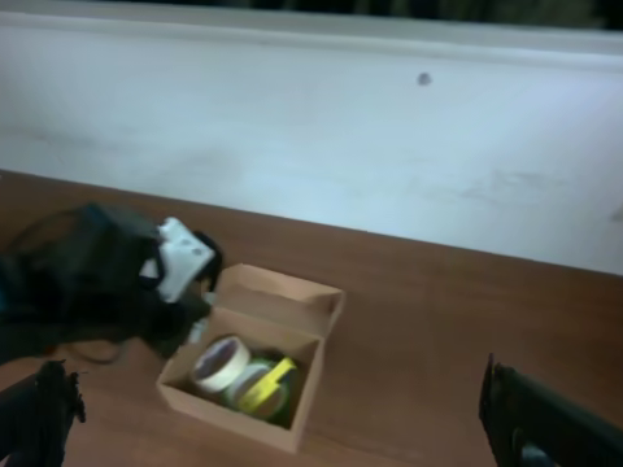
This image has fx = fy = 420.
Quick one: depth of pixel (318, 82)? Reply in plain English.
Somewhere near 64.4 cm.
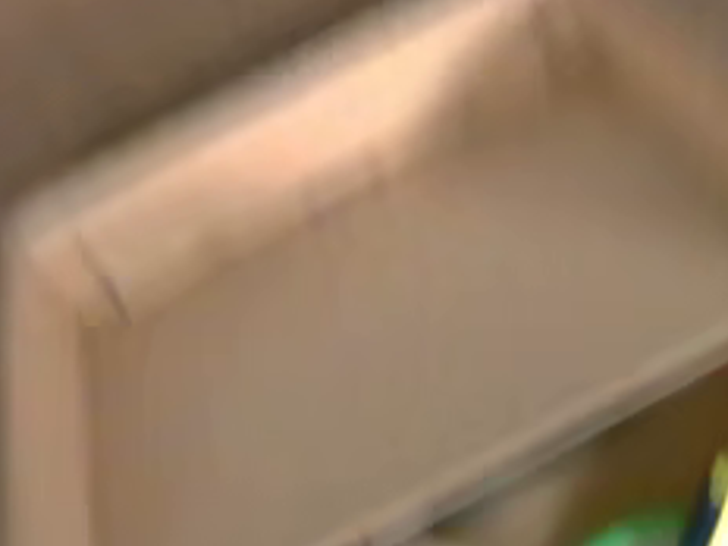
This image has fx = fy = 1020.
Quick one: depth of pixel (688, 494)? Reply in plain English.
Somewhere near 32.1 cm.
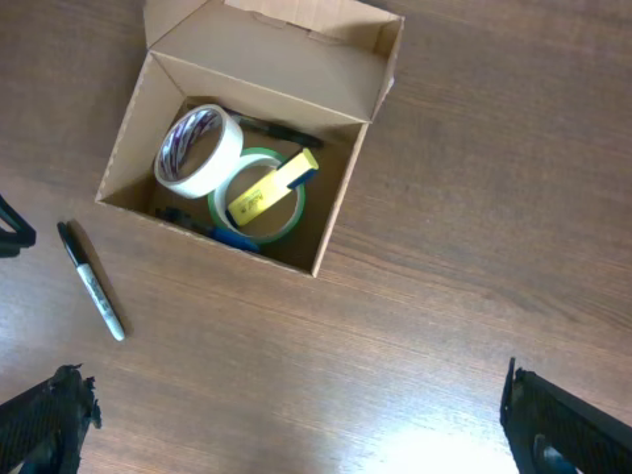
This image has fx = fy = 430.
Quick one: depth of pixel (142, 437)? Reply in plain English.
Somewhere near 43.5 cm.
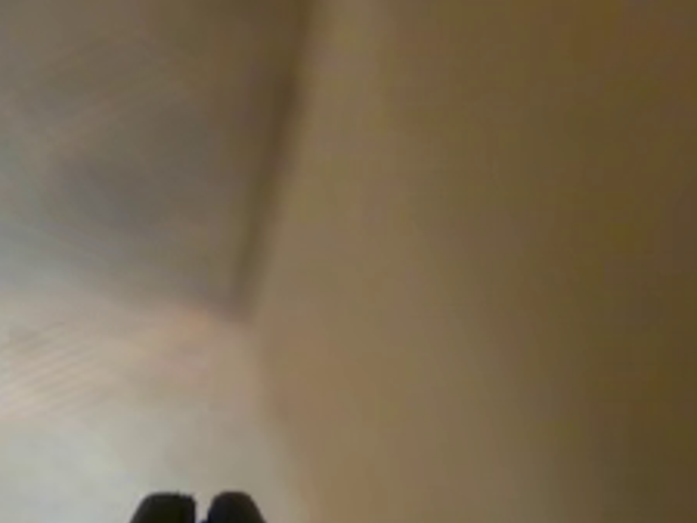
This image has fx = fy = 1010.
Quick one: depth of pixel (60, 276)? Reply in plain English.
Somewhere near 14.0 cm.
